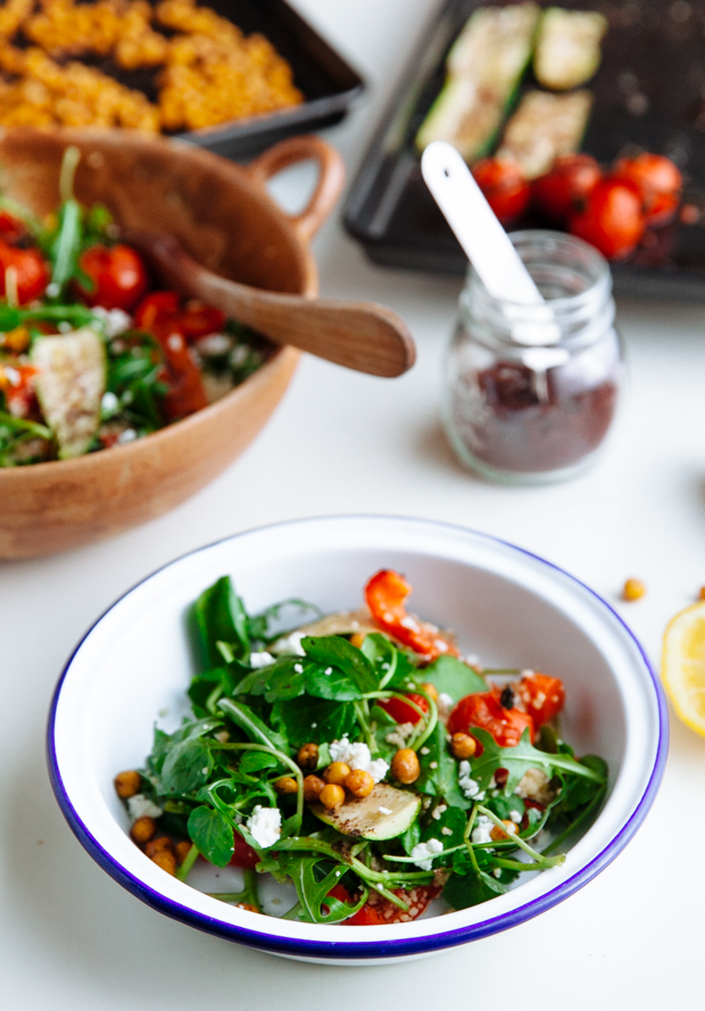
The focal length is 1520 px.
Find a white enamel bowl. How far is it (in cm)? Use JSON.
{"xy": [334, 576], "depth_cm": 55.2}
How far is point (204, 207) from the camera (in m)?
0.683
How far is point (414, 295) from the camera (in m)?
0.727
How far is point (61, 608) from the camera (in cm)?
58.4
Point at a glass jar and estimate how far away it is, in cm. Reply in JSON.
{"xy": [535, 366], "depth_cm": 59.0}
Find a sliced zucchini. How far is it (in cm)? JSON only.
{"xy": [71, 387], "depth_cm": 59.5}
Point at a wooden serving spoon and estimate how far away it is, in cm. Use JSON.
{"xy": [289, 313], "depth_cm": 57.7}
